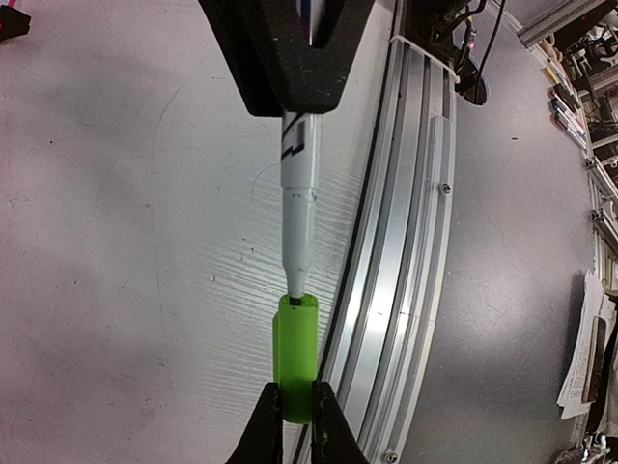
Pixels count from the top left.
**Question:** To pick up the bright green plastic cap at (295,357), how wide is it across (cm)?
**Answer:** ~1.2 cm

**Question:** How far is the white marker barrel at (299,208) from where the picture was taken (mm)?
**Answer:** ~81 mm

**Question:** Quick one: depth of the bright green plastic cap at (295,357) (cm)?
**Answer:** ~8.4 cm

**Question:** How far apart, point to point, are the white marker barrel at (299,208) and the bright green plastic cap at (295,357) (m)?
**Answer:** ~0.040 m

